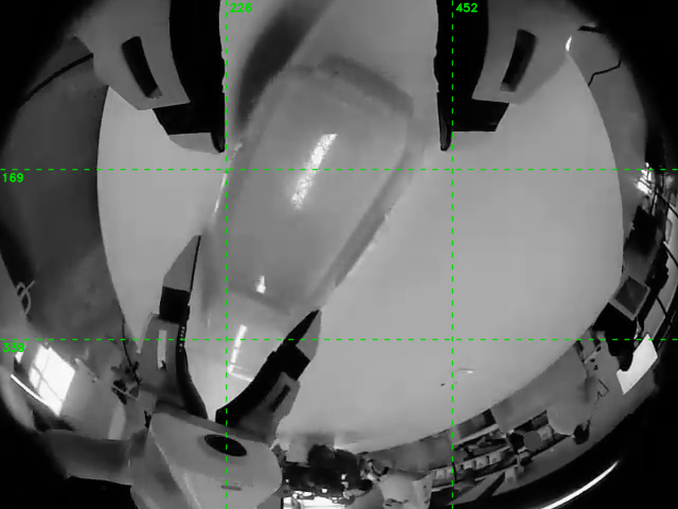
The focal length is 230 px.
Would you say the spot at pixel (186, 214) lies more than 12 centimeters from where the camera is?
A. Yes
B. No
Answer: A.
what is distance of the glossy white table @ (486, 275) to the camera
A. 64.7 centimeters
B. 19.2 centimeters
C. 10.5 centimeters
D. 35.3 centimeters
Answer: B.
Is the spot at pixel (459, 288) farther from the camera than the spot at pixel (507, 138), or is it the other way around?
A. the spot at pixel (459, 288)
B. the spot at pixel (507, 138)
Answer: A.
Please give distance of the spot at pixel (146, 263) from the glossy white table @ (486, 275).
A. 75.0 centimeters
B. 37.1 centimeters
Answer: B.
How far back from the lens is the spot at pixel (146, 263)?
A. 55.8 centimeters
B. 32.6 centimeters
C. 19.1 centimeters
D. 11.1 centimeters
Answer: C.
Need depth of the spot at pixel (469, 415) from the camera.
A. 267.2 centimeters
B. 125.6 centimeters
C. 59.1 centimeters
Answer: C.
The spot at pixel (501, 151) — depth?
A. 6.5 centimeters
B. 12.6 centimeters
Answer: B.
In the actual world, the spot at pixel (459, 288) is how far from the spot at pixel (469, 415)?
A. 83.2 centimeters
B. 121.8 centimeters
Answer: A.
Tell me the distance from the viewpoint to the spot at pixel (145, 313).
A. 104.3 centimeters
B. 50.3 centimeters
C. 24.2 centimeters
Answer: C.
